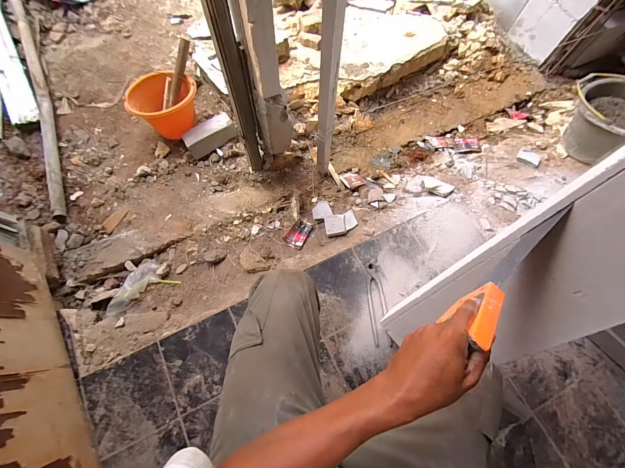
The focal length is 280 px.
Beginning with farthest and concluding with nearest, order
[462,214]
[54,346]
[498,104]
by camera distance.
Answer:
[498,104] > [462,214] > [54,346]

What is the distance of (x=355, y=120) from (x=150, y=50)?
3.360 feet

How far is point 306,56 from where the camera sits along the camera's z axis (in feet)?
3.83

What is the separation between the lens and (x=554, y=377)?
75.0cm

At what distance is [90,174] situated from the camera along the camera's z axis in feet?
3.50

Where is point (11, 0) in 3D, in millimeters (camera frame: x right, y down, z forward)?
(-1414, -1099, 1317)

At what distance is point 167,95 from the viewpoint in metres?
1.11

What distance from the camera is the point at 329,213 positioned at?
1014 mm

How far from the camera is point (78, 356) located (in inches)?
28.82

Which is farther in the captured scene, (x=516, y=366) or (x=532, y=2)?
(x=532, y=2)

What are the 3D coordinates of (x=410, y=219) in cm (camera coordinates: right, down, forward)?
(31.8, -4.6, 91.4)

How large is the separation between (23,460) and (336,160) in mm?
1138

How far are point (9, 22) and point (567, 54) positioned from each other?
251.3cm

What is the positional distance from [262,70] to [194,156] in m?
0.55

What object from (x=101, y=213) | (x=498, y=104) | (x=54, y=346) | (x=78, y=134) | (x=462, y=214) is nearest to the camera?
(x=54, y=346)

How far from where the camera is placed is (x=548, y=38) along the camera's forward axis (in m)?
1.25

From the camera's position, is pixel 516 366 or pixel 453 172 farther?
pixel 453 172

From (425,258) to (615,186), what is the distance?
49.6cm

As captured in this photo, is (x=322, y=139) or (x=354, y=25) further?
(x=354, y=25)

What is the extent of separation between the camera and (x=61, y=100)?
3.845 ft

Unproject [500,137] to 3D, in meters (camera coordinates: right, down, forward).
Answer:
(0.772, -0.398, 1.150)

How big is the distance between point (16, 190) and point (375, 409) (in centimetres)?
138.7

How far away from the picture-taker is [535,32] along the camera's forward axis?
4.224 feet
